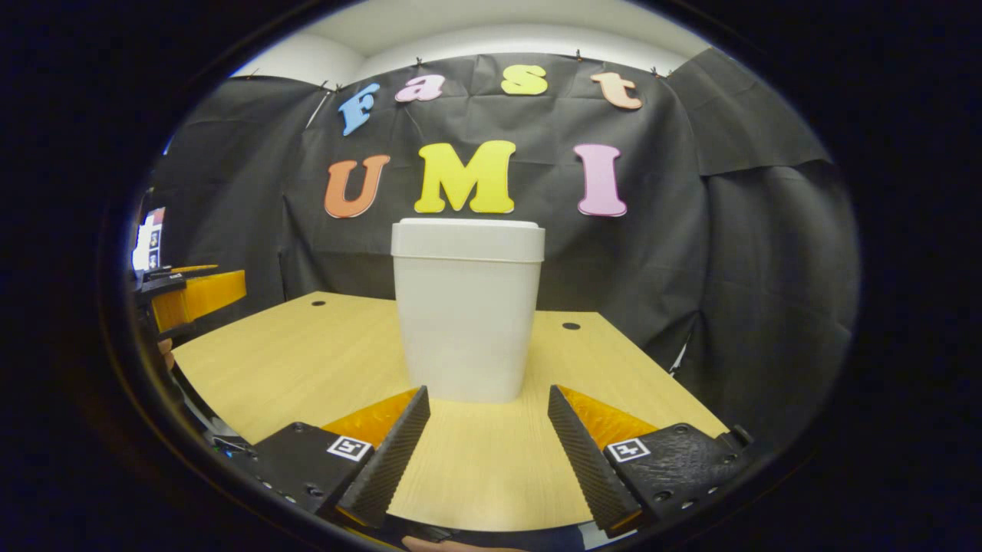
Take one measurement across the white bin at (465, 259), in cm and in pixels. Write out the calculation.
True size ~ 18.0 cm
Opposite edges: (397, 306), (533, 313)
Apparent size = sqrt((533 - 397)**2 + (313 - 306)**2) = 136 px
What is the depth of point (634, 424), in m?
0.086
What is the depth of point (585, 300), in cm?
80.6
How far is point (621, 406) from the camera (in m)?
0.319
